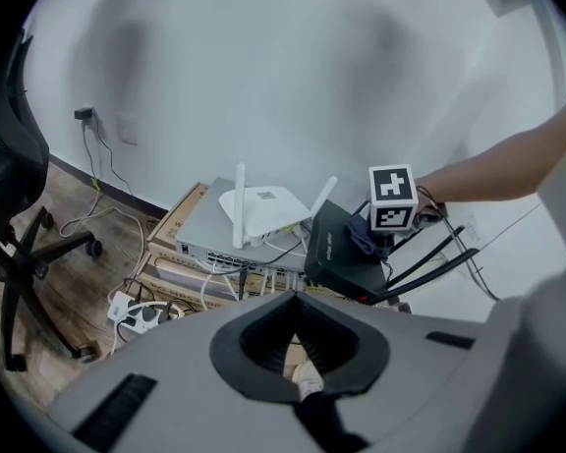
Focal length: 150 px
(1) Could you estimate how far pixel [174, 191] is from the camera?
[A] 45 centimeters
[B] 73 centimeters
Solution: [A]
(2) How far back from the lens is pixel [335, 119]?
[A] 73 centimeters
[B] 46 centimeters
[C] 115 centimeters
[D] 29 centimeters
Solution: [D]
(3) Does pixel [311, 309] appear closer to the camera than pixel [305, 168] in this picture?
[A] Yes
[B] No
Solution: [A]
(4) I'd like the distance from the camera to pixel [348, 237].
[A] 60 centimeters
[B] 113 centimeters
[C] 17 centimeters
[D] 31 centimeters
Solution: [D]
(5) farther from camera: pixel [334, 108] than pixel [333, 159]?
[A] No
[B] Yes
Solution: [A]
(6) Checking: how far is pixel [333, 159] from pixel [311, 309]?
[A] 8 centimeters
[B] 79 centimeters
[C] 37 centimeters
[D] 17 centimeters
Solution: [C]
